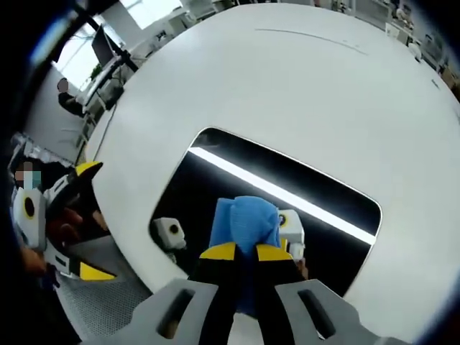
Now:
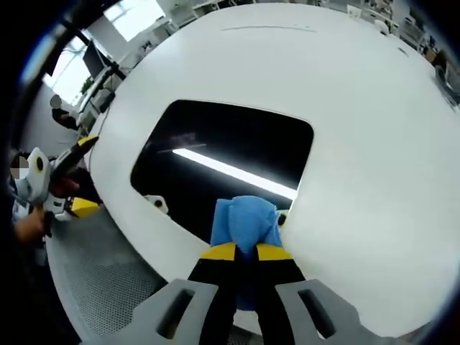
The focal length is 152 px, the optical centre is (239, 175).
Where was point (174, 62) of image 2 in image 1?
[199, 61]
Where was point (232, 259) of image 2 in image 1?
on the gripper
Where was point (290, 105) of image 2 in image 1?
[363, 174]
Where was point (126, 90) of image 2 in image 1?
[136, 87]
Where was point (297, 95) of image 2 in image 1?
[369, 160]
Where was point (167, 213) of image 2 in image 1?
hidden
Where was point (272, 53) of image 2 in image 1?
[334, 80]
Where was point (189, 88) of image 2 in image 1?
[228, 110]
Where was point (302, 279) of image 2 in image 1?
on the gripper
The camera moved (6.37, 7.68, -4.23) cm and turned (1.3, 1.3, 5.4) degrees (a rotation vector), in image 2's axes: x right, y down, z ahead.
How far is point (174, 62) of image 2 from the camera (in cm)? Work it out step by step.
Match in image 1: (199, 61)
Lens distortion: too large to triangulate
Estimated depth ≈ 30.4 cm
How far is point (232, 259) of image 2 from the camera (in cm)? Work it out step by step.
Match in image 1: it moves with the camera, so can't triangulate
Estimated depth ≈ 8.0 cm
